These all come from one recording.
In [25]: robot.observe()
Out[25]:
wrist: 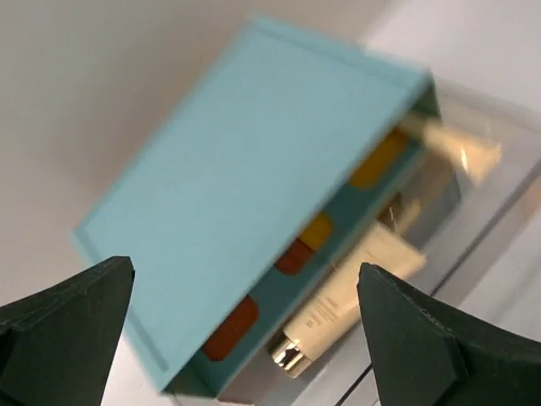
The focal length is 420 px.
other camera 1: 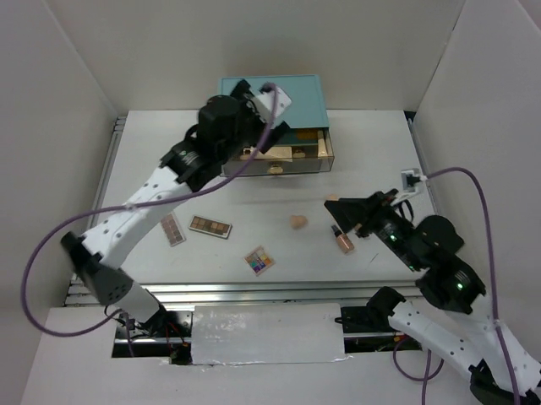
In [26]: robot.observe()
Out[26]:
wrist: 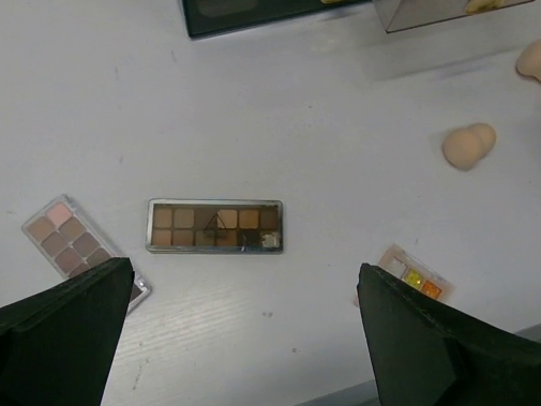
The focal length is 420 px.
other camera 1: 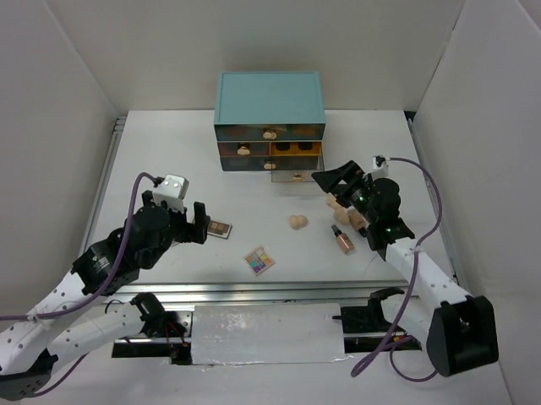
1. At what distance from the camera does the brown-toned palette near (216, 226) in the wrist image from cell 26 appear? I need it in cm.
40.2 centimetres
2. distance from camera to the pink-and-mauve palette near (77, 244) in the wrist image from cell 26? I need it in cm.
38.9 centimetres
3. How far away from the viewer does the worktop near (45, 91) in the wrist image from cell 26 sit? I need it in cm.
44.3 centimetres
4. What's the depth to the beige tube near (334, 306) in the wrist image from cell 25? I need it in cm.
33.9 centimetres
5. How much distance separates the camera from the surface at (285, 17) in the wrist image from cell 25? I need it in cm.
61.4 centimetres
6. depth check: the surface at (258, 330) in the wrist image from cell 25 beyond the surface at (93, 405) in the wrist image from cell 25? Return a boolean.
true
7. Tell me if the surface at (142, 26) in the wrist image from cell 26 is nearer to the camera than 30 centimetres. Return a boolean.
false
